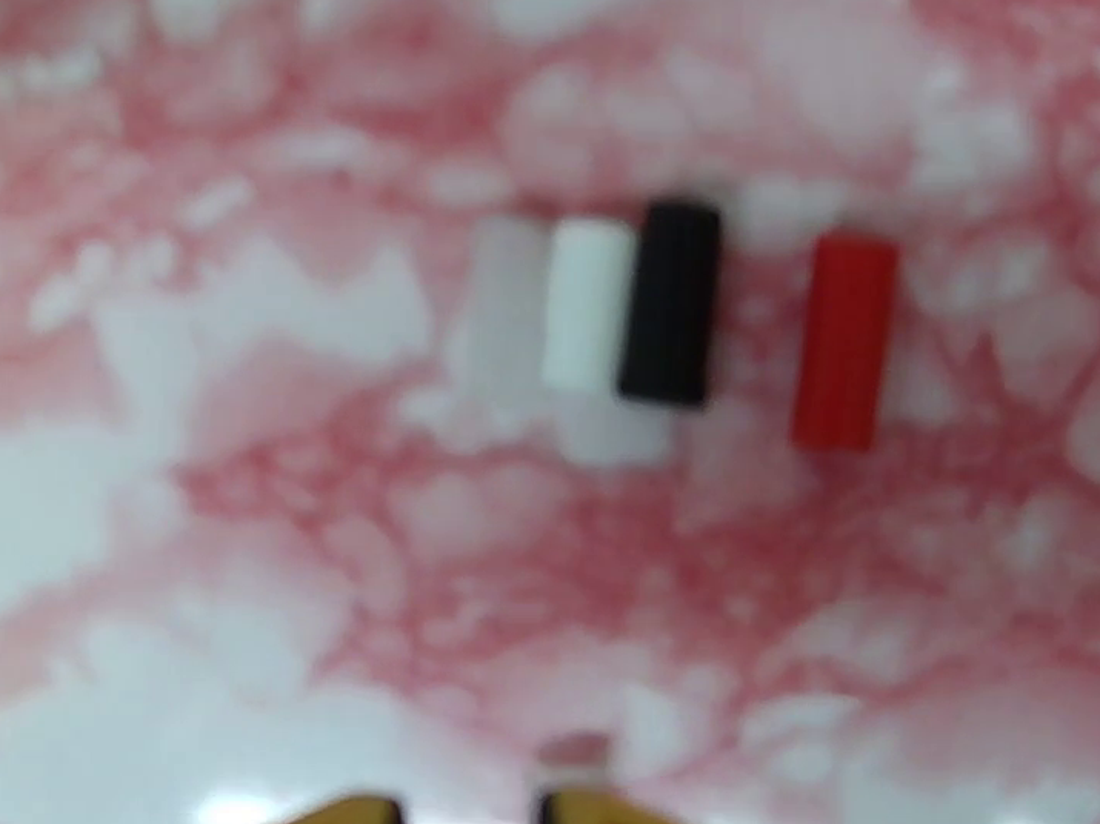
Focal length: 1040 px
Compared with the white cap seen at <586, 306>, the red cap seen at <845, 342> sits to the right in the photo.
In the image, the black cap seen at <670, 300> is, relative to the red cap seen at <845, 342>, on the left.
